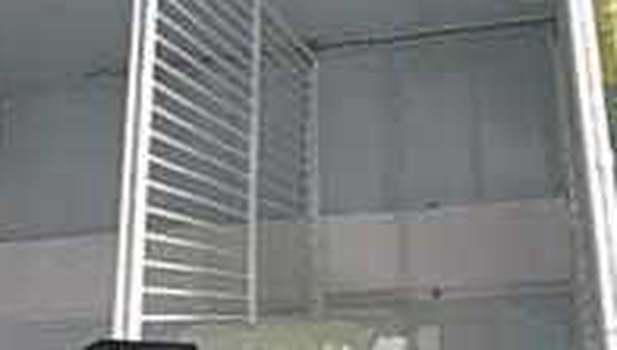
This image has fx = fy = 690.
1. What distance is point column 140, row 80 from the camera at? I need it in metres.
Roughly 0.465 metres.
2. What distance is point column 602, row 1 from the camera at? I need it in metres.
Roughly 0.383 metres.
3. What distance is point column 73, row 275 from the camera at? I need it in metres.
Roughly 0.861 metres.
